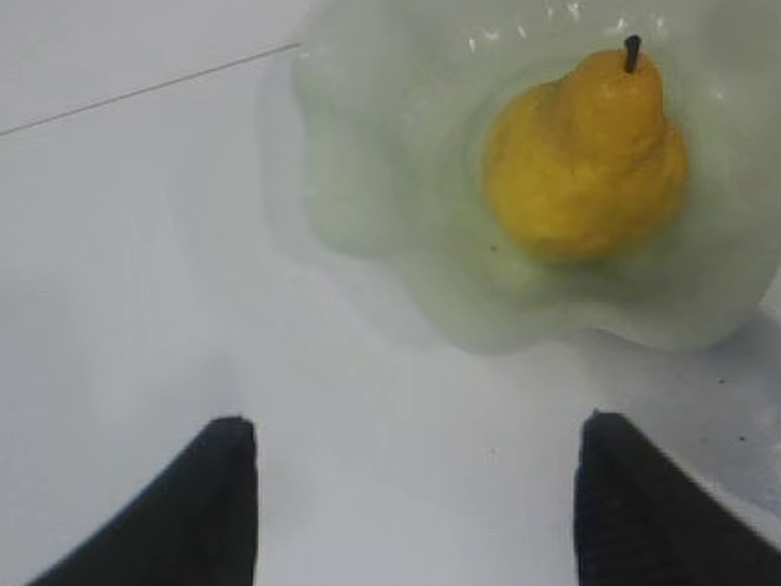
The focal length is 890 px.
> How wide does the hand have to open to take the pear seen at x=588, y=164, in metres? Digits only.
0.074
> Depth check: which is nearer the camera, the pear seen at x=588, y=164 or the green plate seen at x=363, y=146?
pear
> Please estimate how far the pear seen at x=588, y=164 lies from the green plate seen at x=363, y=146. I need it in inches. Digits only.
4.0
